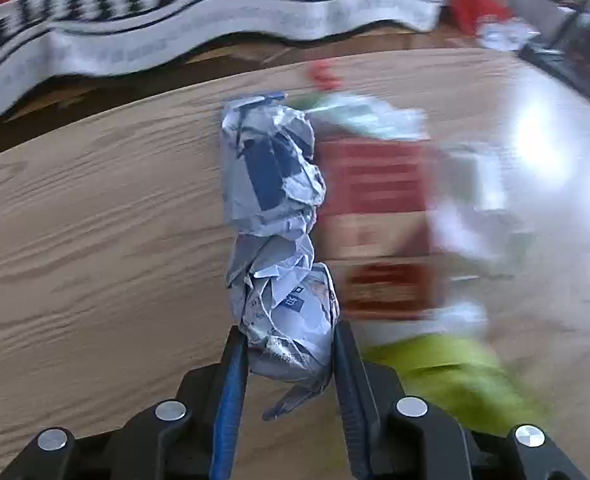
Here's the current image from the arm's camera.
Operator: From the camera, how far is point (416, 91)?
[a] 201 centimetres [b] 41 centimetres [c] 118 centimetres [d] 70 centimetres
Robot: b
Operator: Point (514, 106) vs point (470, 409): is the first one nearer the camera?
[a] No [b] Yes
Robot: a
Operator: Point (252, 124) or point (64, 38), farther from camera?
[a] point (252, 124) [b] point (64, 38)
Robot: b
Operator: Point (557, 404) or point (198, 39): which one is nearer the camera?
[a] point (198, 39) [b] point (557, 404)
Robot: b
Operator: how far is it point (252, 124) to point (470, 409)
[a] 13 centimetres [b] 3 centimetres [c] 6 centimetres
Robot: a
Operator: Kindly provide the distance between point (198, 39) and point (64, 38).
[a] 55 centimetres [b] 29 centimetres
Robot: b
